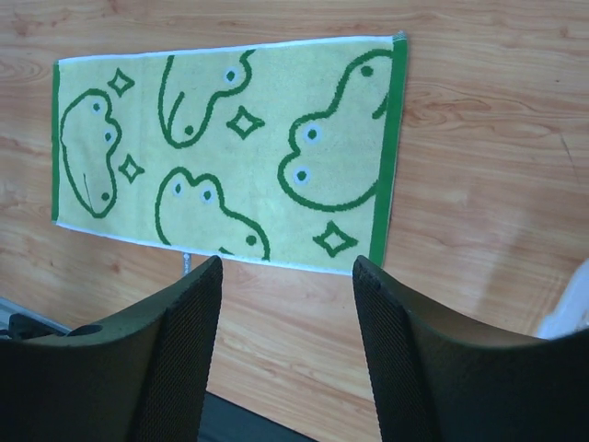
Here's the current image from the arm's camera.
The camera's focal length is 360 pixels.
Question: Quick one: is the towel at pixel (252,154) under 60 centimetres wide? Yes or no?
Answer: Yes.

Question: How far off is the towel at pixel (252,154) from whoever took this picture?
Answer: 401 millimetres.

